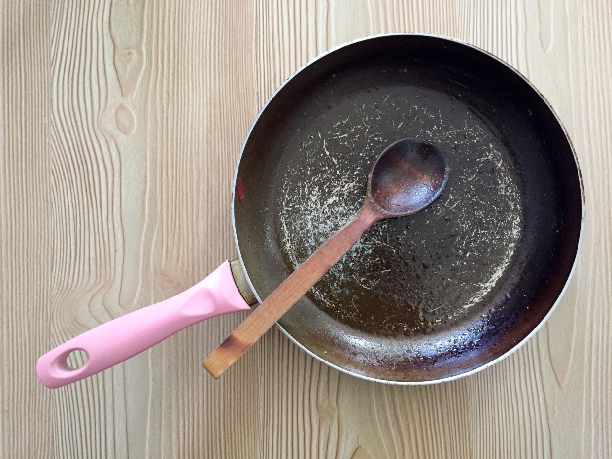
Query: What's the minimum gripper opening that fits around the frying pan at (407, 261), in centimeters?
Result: ~28.0 centimeters.
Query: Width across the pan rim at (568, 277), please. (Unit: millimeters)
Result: ~261 millimeters.
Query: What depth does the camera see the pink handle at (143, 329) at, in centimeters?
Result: ~39.0 centimeters.
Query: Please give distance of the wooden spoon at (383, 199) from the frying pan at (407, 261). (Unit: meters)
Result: ~0.056 meters.
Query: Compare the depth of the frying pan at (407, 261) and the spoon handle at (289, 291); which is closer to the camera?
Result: The spoon handle.
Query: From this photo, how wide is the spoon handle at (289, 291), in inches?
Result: ~0.6 inches.
